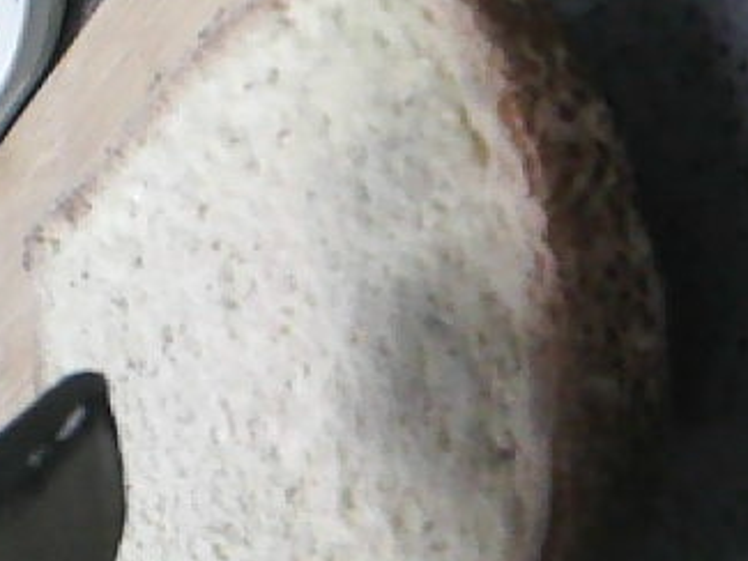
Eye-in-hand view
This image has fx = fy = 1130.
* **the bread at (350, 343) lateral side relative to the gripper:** left
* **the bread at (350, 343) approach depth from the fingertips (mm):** 27
